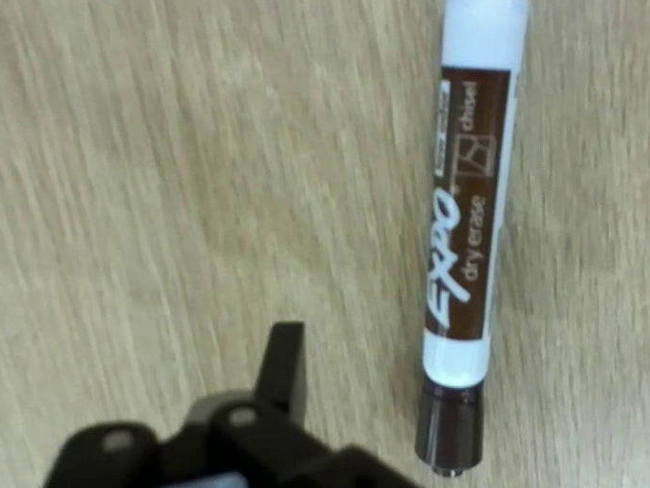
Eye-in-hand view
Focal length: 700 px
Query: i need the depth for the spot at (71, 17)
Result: 0.17 m
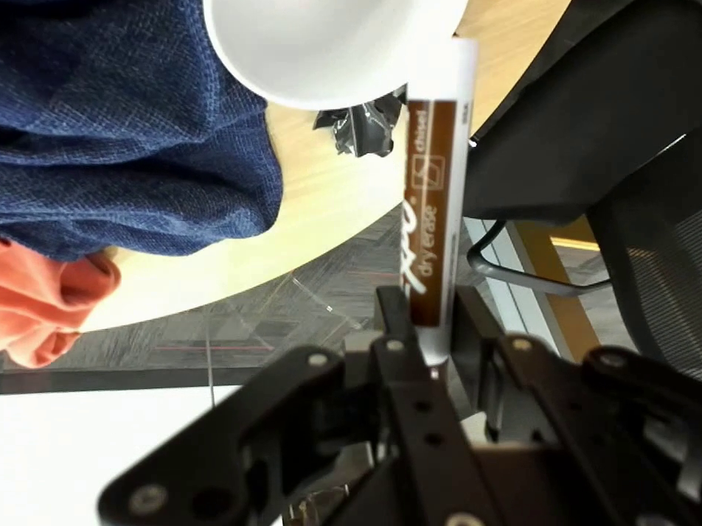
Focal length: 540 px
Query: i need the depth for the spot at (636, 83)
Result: 0.96 m
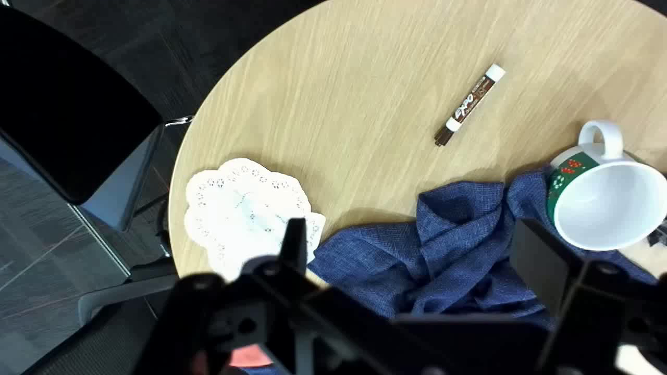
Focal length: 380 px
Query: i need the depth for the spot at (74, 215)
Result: 1.58 m
